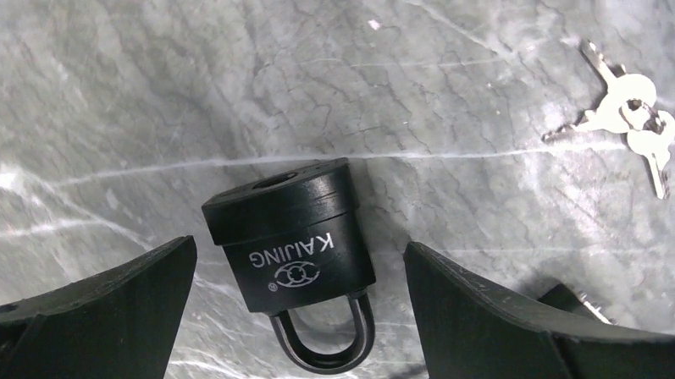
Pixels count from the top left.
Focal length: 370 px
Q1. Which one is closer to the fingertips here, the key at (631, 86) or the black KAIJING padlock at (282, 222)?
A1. black KAIJING padlock

